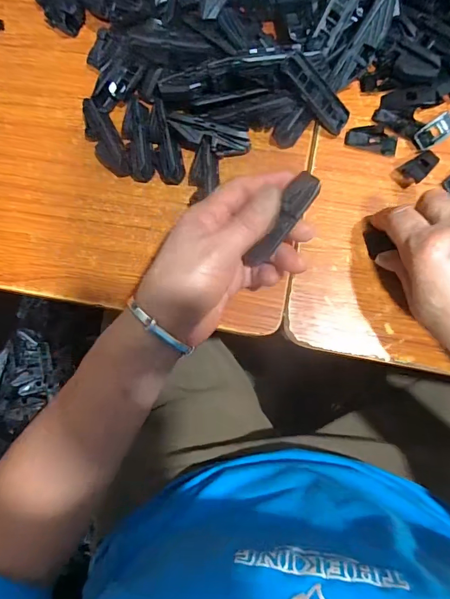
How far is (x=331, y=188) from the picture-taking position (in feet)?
1.115

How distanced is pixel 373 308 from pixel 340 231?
6.9cm

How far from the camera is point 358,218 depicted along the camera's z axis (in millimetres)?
334

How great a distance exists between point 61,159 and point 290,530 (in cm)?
35.7

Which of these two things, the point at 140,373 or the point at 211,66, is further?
the point at 211,66

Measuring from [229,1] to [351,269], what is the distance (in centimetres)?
24.3

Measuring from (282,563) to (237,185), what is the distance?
0.795 ft

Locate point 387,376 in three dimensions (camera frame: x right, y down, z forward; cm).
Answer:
(19.7, 9.3, 48.8)

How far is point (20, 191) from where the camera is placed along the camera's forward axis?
0.367m

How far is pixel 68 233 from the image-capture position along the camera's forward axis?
1.159ft

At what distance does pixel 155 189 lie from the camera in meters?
0.353

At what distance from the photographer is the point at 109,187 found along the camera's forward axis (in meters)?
0.356

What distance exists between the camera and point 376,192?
0.336 metres

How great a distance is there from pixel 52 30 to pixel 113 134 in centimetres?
14.1

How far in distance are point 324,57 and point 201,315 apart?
0.235 meters

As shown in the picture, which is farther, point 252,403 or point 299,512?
point 252,403

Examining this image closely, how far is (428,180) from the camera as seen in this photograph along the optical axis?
33.7 centimetres

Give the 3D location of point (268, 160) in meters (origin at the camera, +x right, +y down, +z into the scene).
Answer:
(0.037, -0.121, 0.348)

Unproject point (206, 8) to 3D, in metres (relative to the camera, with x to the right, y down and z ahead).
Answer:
(-0.015, -0.244, 0.335)

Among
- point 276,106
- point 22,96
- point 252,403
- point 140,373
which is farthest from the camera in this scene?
point 252,403

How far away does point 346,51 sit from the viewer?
32.3 centimetres

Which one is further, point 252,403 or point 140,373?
point 252,403

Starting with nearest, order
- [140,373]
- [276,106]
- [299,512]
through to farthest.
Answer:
[140,373] < [299,512] < [276,106]
